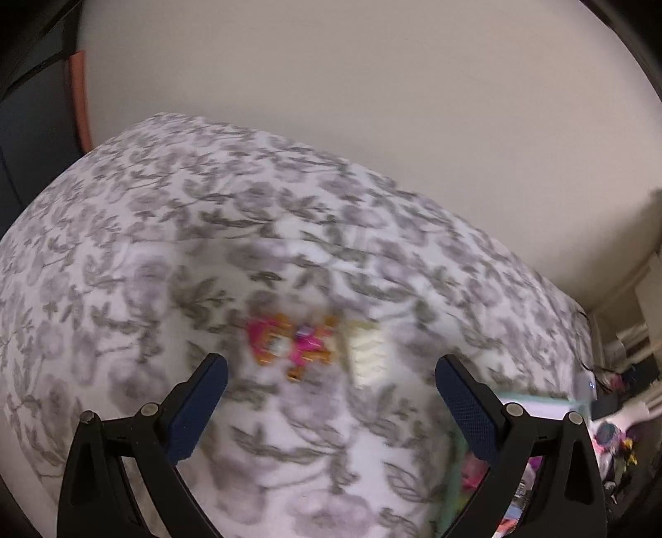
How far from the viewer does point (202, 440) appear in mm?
166

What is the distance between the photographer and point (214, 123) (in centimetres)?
45.7

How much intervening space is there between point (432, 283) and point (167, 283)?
32.0cm

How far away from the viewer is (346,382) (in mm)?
225

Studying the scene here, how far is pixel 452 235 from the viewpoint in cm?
38.4

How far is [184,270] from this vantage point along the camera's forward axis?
9.80 inches

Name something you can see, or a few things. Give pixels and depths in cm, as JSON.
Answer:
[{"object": "cream comb-like clip", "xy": [366, 356], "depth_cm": 20.2}]

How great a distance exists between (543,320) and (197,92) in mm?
907

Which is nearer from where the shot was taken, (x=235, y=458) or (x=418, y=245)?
(x=235, y=458)

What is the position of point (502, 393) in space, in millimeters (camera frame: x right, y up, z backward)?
(197, -124, -221)

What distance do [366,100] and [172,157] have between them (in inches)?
14.47

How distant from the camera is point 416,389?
233 millimetres

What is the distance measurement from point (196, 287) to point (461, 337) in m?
0.310

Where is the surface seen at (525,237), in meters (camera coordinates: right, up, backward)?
(0.408, 0.097, -0.408)

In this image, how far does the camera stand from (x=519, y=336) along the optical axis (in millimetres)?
299

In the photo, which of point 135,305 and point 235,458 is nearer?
point 235,458

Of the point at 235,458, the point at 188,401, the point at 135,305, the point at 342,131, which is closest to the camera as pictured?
the point at 188,401

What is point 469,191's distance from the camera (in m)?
0.404
